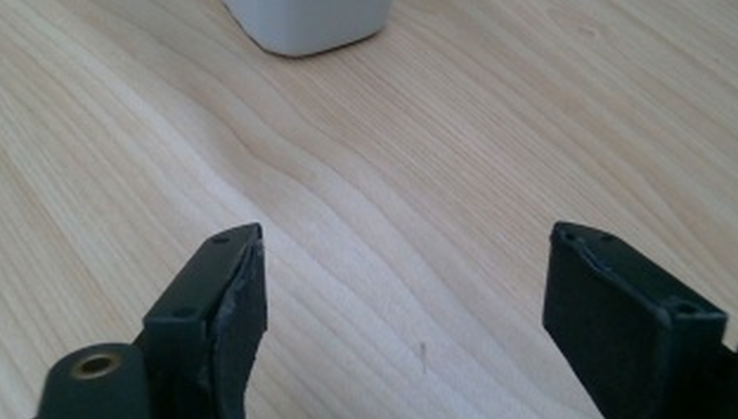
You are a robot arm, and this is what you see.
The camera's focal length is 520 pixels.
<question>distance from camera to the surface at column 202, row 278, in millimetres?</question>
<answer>Looks like 78 millimetres.</answer>
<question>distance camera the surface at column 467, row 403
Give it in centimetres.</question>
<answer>I'd estimate 16.1 centimetres.</answer>
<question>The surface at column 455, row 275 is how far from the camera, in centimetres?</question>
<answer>18.5 centimetres.</answer>
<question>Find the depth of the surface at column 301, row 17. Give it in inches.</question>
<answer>It's roughly 8.2 inches from the lens.</answer>
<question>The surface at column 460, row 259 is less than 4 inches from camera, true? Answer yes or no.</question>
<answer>no</answer>
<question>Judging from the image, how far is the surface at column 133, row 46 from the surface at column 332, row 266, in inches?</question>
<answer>Somewhere around 5.0 inches.</answer>
